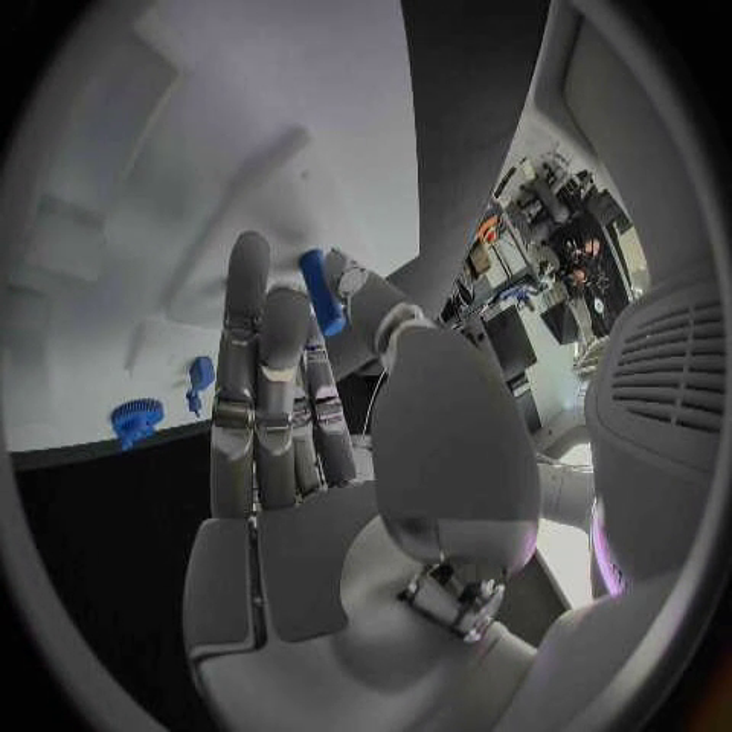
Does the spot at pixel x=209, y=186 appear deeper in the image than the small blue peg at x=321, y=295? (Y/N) N
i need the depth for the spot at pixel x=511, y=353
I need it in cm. The spot at pixel x=511, y=353 sits about 96.6 cm away.
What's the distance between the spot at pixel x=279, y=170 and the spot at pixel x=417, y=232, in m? The distance is about 0.132 m.
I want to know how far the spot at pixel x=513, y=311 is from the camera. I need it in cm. It's about 95.4 cm away.
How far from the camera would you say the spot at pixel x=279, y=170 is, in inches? 2.7 in, roughly.
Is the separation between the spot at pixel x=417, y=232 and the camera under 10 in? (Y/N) Y
